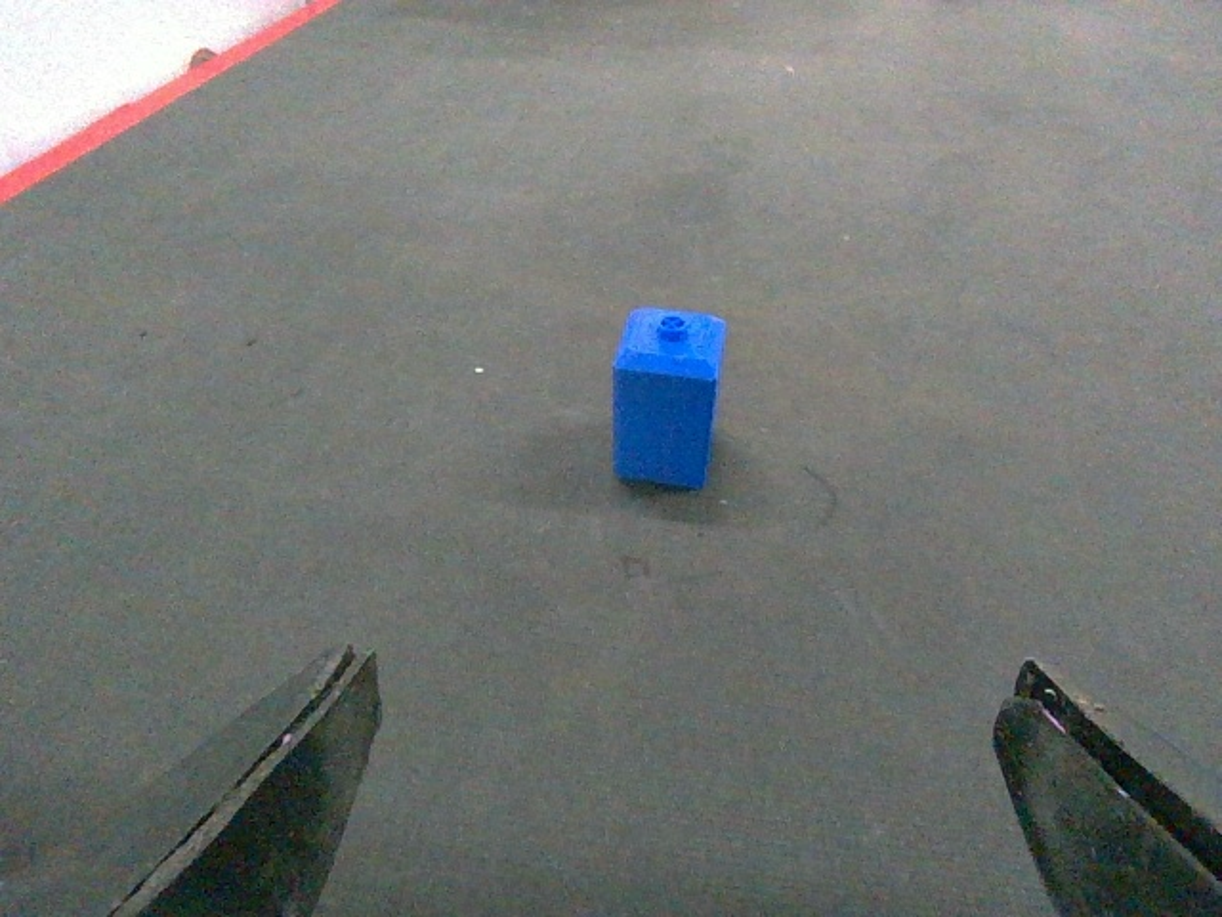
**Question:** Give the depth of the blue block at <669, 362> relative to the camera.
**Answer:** 330 mm

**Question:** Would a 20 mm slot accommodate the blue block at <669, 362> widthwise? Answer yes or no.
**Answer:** No

